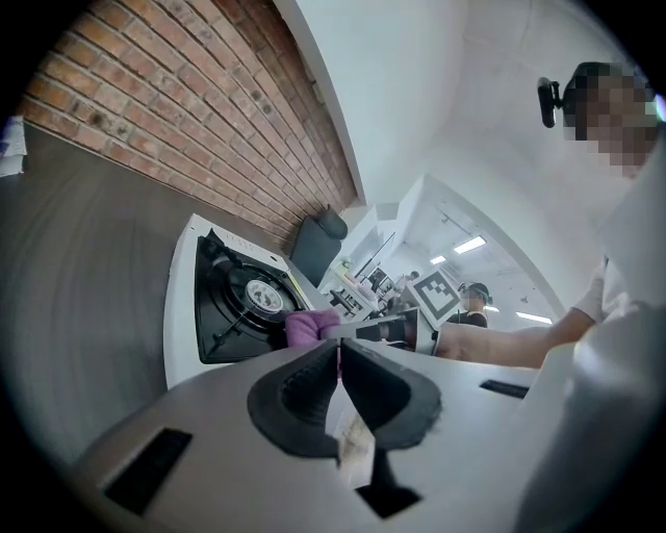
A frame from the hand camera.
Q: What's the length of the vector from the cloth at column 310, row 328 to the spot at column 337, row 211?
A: 1.30 meters
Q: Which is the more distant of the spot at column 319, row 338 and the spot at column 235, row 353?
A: the spot at column 319, row 338
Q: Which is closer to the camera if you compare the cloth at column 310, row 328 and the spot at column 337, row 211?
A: the cloth at column 310, row 328
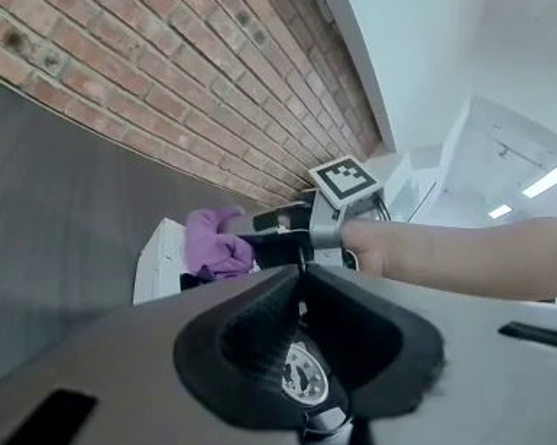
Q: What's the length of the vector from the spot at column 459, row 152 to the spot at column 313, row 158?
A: 3.75 meters
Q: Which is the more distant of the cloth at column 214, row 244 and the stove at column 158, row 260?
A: the cloth
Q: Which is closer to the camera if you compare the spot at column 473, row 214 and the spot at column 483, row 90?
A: the spot at column 483, row 90
